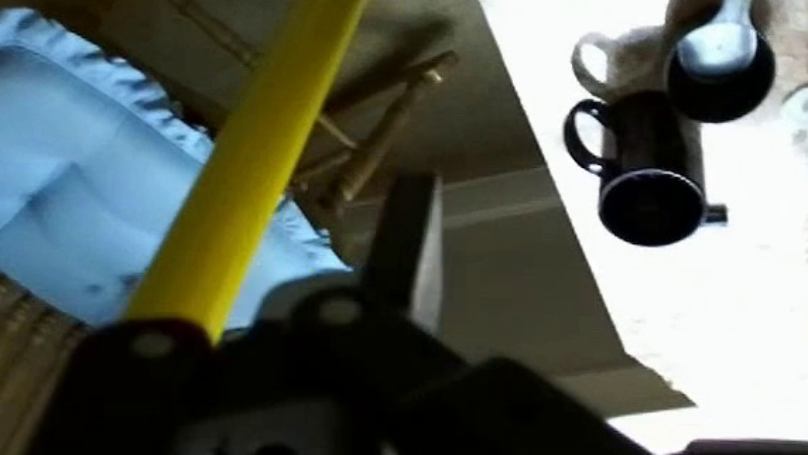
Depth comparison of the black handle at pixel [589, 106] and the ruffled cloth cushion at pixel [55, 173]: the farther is the ruffled cloth cushion.
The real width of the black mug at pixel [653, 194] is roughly 7 centimeters.
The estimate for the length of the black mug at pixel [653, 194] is 12 centimeters.
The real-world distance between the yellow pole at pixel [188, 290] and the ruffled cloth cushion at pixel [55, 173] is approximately 54 centimeters.
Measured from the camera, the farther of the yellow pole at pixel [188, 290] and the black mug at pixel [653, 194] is the black mug.
